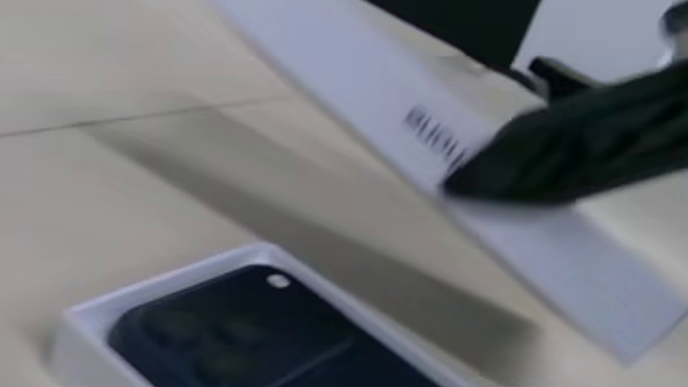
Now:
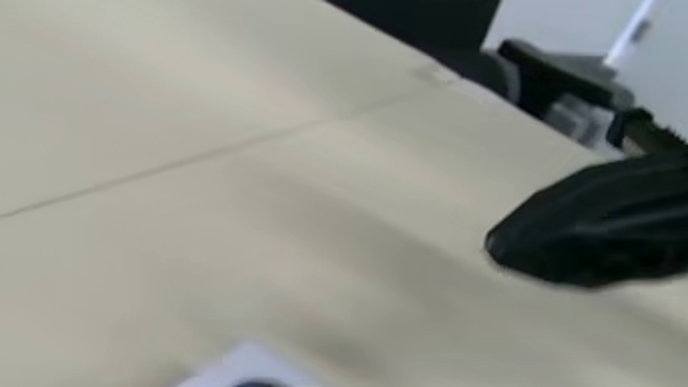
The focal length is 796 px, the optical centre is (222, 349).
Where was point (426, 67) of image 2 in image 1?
[455, 57]
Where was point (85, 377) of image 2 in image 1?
[132, 243]
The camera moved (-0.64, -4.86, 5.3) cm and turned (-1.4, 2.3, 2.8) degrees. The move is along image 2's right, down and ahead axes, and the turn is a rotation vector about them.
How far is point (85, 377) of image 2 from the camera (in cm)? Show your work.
Match in image 1: (132, 243)
Lens distortion: small
Corrected for the turn = (132, 243) rotated by (1.4, -2.3, -2.8) degrees = (94, 228)
Shift in y = 228 - 377 = -149 px
Pixels from centre = 228 - 349 = -121 px
Depth = (focal length * move down - pixels from centre * move ahead) / shift = (796 * (-4.86) - (-121) * 5.3) / (-149) = (-3868.56 - (-641.3)) / (-149) = -3227.26 / (-149) = 21.7 cm
